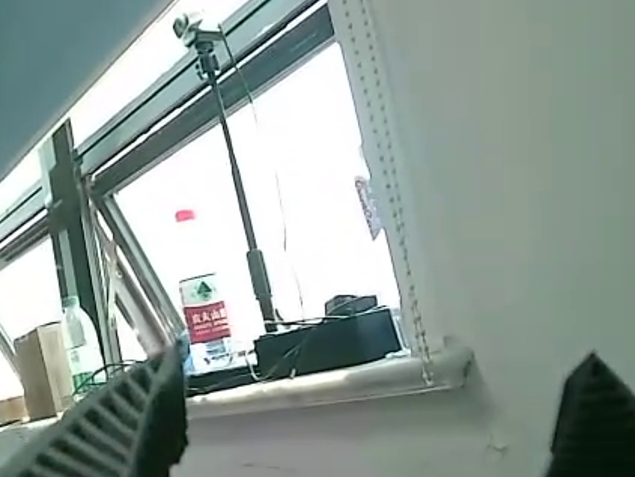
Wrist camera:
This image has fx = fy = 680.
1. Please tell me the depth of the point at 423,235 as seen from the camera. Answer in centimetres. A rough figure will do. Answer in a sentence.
The camera is 67 cm from the point at 423,235.
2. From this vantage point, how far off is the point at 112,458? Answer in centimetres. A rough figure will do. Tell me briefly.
9 cm.
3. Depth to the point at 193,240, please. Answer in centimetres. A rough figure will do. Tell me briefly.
About 122 cm.
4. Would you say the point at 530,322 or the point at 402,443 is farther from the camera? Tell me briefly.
The point at 402,443.
